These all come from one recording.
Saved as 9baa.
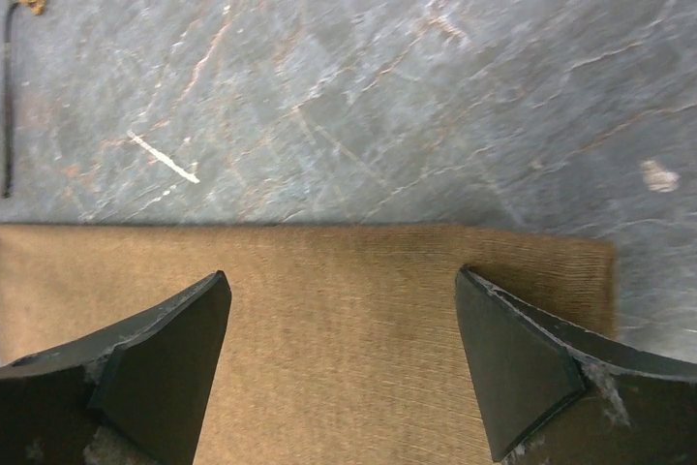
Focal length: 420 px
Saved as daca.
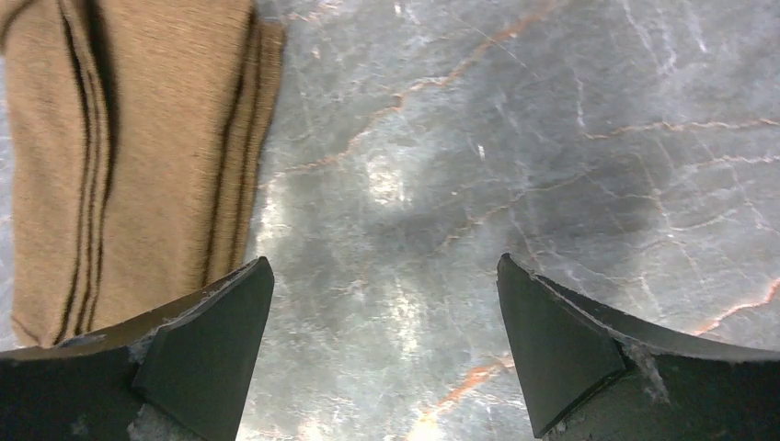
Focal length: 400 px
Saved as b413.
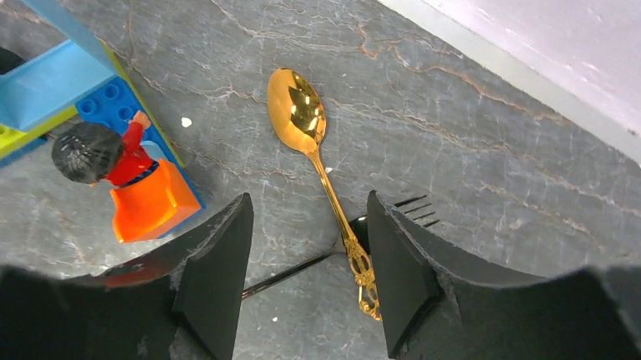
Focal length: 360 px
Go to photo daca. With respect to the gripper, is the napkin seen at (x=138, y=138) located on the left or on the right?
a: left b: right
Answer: a
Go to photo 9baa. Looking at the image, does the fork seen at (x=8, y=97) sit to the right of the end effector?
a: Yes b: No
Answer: b
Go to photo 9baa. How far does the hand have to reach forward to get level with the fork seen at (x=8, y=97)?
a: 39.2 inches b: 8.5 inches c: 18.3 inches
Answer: b
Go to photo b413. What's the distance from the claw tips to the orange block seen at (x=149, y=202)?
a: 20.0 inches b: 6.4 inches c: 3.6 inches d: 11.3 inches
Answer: c
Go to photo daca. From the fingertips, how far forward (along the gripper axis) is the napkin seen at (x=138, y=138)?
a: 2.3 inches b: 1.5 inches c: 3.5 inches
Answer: c
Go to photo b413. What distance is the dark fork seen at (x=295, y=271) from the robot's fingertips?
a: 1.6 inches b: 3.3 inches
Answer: b
